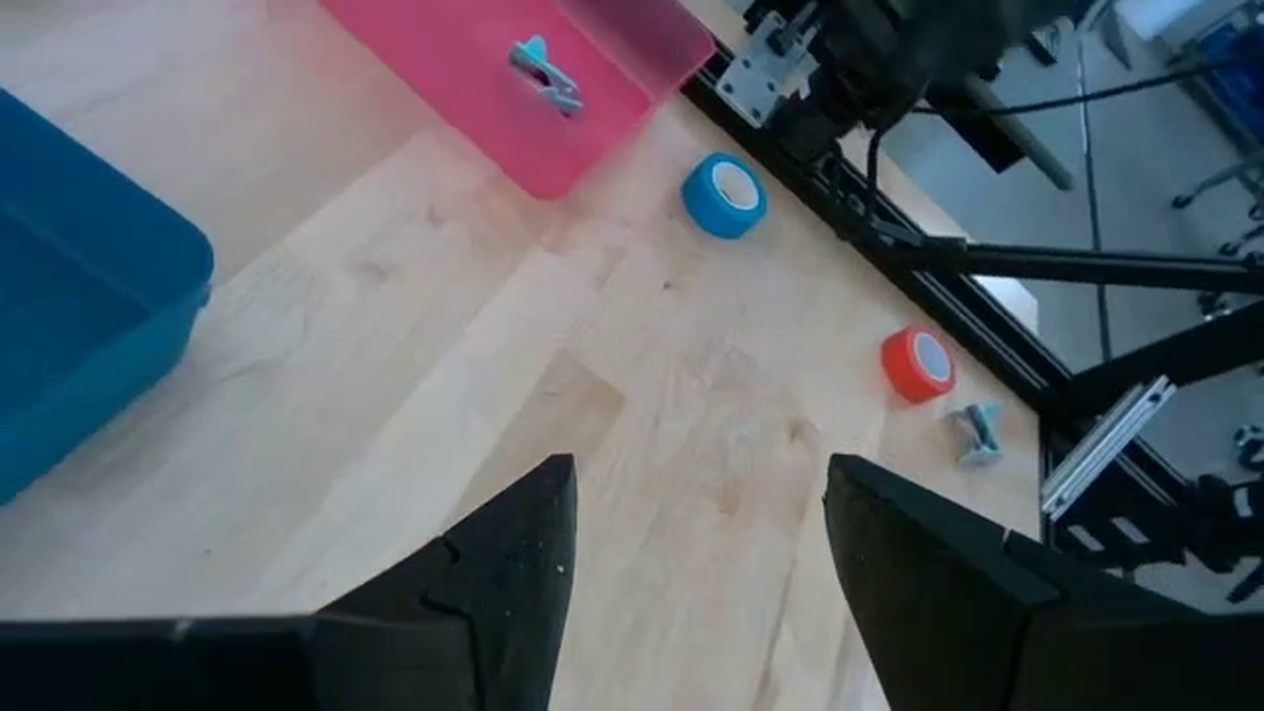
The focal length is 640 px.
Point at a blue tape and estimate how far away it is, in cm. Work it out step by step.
Location: (721, 190)
Edge pixels: (696, 168), (753, 226)
Size in pixels = sqrt((753 - 696)^2 + (226 - 168)^2) = 81 px
Actual size ≈ 5.9 cm
Depth = focal length * actual size / size in pixels = 640 * 5.9 / 81 = 46.6 cm
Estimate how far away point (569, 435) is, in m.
0.341
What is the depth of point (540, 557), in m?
0.080
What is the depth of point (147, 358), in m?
0.226
